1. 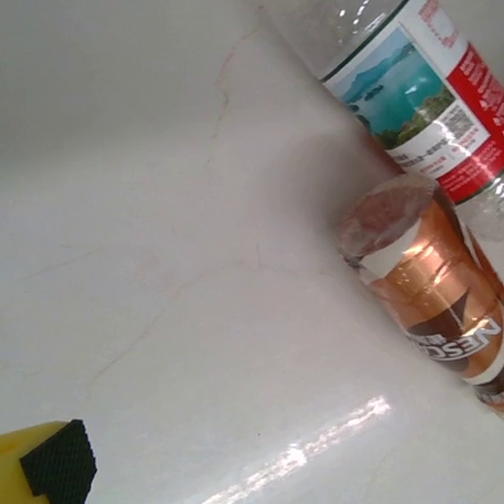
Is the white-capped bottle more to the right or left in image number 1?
right
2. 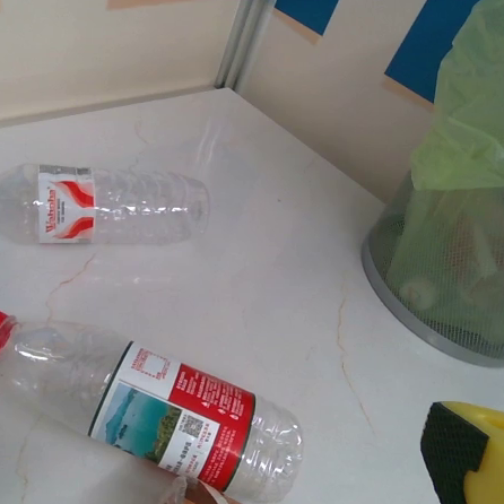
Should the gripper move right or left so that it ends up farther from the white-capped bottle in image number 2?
right
